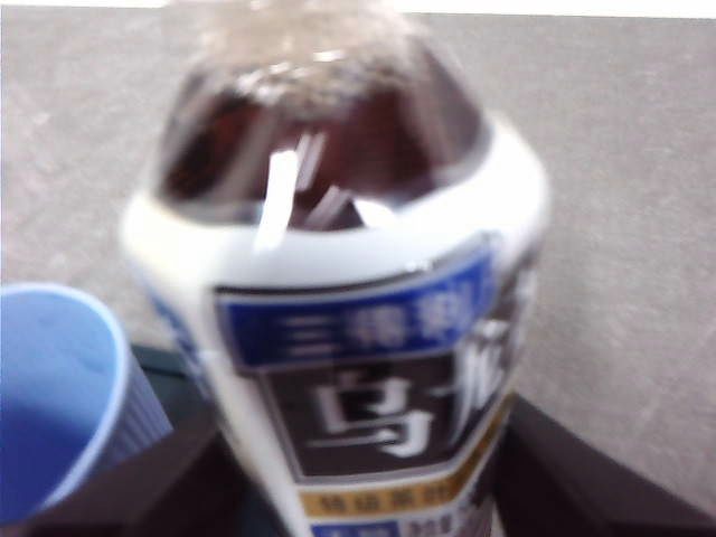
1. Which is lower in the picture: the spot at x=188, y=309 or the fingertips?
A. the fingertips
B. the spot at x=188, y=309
A.
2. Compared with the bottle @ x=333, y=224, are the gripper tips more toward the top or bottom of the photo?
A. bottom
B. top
A.
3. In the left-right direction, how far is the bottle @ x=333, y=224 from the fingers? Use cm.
0.7 centimetres left
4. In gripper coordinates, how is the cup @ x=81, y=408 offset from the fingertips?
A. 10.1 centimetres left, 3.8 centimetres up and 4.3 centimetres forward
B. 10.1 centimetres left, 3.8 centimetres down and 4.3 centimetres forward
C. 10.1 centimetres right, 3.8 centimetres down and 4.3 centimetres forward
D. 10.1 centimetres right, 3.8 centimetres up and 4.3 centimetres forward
B.
